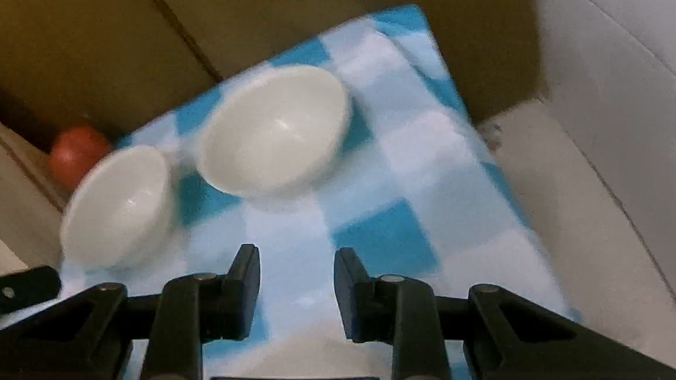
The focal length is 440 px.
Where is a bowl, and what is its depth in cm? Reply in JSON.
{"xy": [275, 133], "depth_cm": 34.7}
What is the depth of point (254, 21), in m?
0.41
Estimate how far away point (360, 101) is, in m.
0.35
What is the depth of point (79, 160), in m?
0.39
